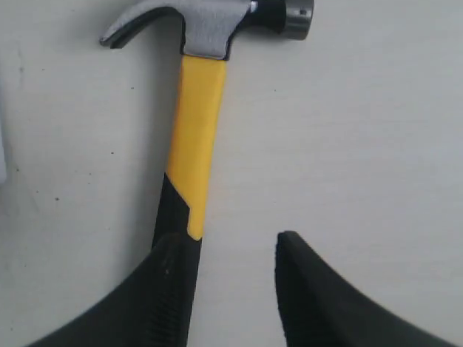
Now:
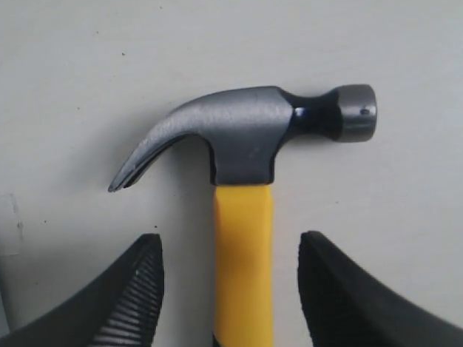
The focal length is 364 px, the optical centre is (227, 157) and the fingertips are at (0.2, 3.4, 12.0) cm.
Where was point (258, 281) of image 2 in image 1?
[204, 132]
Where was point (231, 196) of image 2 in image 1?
[194, 65]
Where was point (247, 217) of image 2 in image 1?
[204, 83]
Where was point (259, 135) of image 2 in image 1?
[222, 17]
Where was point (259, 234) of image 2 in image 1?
[211, 97]
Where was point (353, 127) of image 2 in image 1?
[293, 25]
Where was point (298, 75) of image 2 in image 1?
out of view
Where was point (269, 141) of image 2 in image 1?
[229, 24]
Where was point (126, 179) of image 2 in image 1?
[115, 36]
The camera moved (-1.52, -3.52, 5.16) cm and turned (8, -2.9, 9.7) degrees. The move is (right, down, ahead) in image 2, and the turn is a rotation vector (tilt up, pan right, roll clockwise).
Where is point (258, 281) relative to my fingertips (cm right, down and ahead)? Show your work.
Match in image 1: (204, 132)
Lens distortion: small
With the camera's turn undone = (204, 132) rotated by (-8, 2.9, -9.7) degrees = (223, 185)
Shift in y = 185 - 281 = -96 px
Pixels from centre = 185 - 157 = 28 px
Depth = (focal length · move down - pixels from centre · move ahead) / shift = (364 · (-3.52) - 28 · 5.16) / (-96) = (-1281.28 - 144.48) / (-96) = -1425.76 / (-96) = 14.9 cm
Right of the camera = (x - centre x) · depth / focal length = (258 - 227) · 14.9 / 364 = 1.3 cm
Down from the camera = (y - centre y) · depth / focal length = (281 - 157) · 14.9 / 364 = 5.1 cm
Offset = (right, down, depth) - fingertips = (1.3, 5.1, 14.9) - (0.2, 3.4, 12.0) = (1.1, 1.7, 2.9) cm
Between the fingers? no
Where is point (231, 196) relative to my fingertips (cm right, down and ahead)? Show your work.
Match in image 1: (194, 65)
Lens distortion: small
With the camera's turn undone = (194, 65) rotated by (-8, 2.9, -9.7) degrees = (203, 123)
Shift in y = 123 - 196 = -73 px
Pixels from centre = 123 - 157 = -34 px
Depth = (focal length · move down - pixels from centre · move ahead) / shift = (364 · (-3.52) - (-34) · 5.16) / (-73) = (-1281.28 - (-175.44)) / (-73) = -1105.84 / (-73) = 15.1 cm
Right of the camera = (x - centre x) · depth / focal length = (231 - 227) · 15.1 / 364 = 0.2 cm
Down from the camera = (y - centre y) · depth / focal length = (196 - 157) · 15.1 / 364 = 1.6 cm
Offset = (right, down, depth) - fingertips = (0.2, 1.6, 15.1) - (0.2, 3.4, 12.0) = (0.0, -1.8, 3.1) cm
Between the fingers? no
